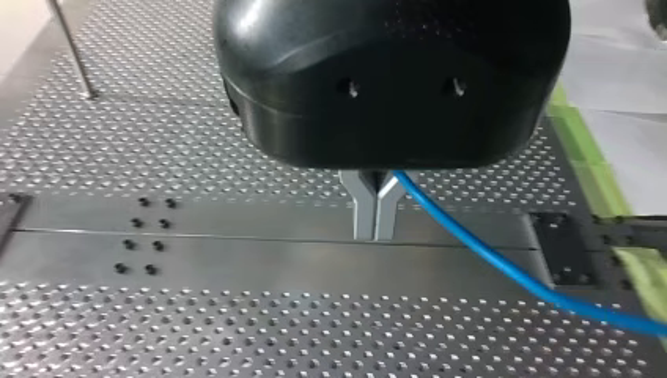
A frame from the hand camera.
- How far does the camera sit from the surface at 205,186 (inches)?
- 22.5 in
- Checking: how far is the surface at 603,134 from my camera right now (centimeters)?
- 68.1 cm
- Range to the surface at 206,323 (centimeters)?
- 45.9 cm
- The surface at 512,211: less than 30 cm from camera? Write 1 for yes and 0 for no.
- 0
